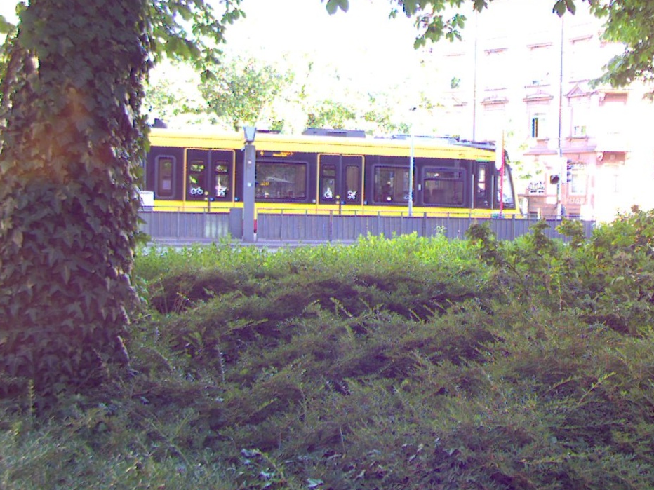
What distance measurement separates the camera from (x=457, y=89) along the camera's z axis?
50.4 meters

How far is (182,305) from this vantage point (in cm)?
502

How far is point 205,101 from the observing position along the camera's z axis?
39631mm

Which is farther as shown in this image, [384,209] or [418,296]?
[384,209]

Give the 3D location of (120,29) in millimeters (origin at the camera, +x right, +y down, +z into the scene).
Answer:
(-1077, -1084, 3630)

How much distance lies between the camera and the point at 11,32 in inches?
131

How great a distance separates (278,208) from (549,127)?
30.4 m

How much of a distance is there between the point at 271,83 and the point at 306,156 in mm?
20408

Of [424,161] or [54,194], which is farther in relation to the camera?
[424,161]

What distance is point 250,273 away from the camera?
618 centimetres

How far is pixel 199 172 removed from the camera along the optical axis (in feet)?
70.3

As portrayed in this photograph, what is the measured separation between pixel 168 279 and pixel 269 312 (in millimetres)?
1522

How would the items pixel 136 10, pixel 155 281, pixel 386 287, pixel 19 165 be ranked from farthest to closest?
pixel 155 281 → pixel 386 287 → pixel 136 10 → pixel 19 165

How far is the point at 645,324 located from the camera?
4.77m

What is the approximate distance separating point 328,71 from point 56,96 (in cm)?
3704

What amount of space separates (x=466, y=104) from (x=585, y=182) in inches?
426

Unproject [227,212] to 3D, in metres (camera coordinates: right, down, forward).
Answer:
(-2.79, -0.89, 19.61)

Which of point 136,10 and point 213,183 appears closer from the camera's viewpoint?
point 136,10

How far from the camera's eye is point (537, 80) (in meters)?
46.6

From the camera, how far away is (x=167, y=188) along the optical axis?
21.3 meters

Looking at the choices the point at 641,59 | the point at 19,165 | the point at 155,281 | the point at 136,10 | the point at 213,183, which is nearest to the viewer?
the point at 19,165

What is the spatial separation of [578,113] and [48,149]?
4563cm

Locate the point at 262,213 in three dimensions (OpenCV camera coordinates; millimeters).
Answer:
(-1823, -867, 19756)
